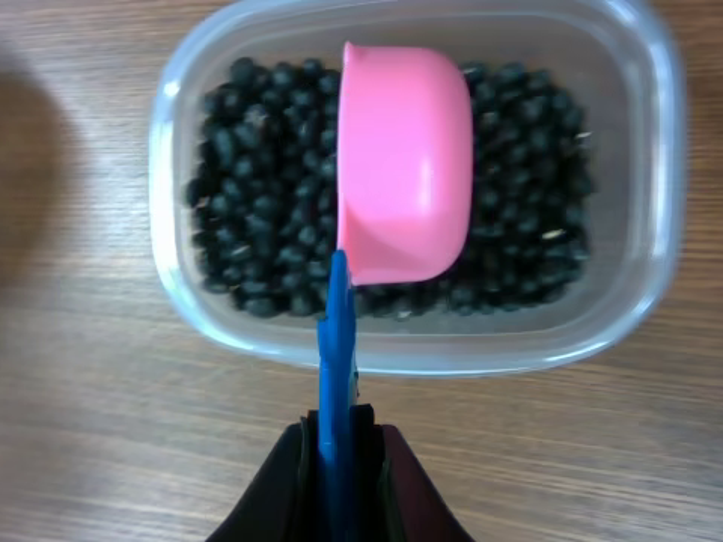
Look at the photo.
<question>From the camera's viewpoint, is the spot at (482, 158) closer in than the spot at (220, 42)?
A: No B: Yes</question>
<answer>A</answer>
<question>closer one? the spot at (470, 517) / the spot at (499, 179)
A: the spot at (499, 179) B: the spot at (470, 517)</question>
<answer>A</answer>
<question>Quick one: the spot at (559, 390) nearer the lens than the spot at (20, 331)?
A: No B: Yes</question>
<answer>B</answer>
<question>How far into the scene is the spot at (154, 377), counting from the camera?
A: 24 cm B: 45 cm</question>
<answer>A</answer>
